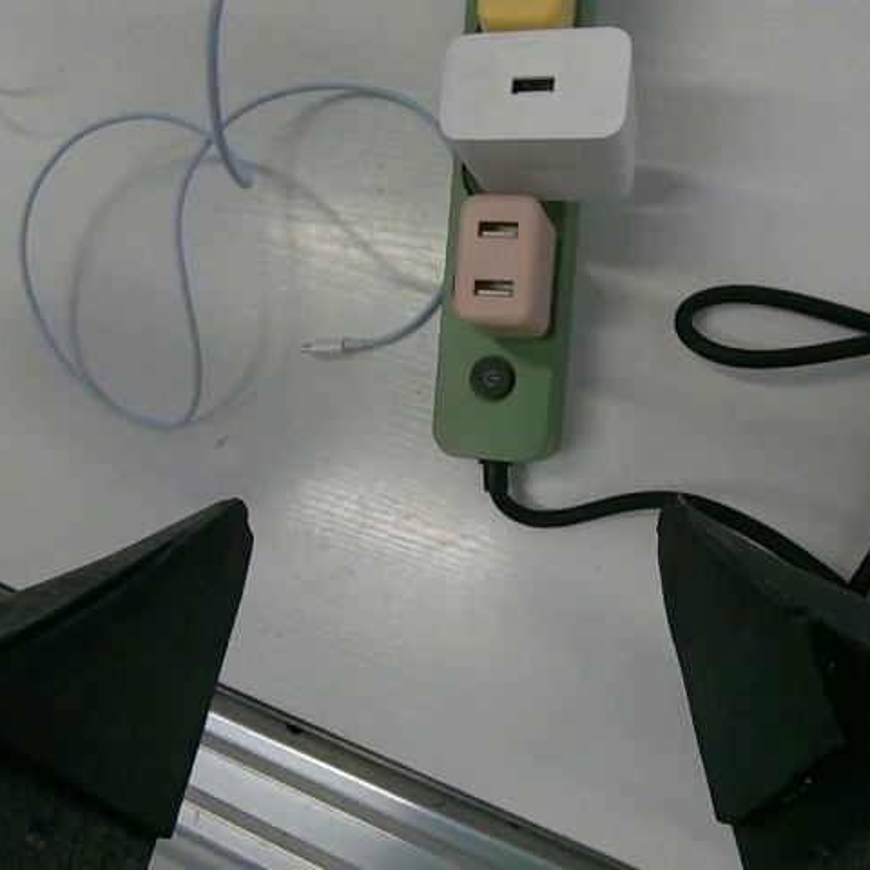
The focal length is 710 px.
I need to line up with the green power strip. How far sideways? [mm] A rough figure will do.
20 to the right
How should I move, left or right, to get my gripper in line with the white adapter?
right
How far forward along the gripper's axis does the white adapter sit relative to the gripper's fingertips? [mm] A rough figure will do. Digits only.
117
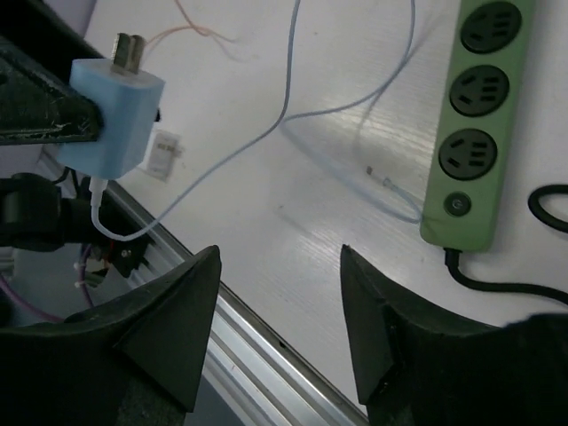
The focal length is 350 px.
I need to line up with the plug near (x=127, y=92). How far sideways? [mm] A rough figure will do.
61 to the left
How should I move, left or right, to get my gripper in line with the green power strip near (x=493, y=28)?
right
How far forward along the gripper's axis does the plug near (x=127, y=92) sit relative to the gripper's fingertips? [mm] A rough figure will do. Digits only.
44
